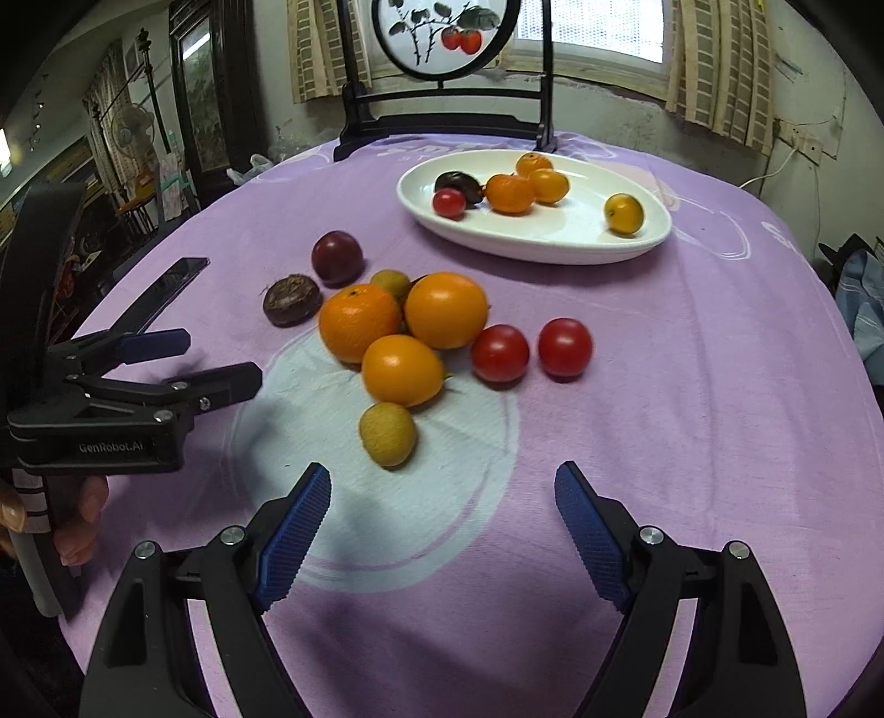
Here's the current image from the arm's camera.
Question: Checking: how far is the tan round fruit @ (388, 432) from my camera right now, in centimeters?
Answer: 13.6

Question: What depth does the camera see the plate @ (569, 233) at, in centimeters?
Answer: 25.8

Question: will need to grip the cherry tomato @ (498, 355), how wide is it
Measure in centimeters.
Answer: 2.8

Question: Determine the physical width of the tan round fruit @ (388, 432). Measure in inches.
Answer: 0.9

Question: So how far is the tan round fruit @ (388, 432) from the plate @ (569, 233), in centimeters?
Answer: 22.9

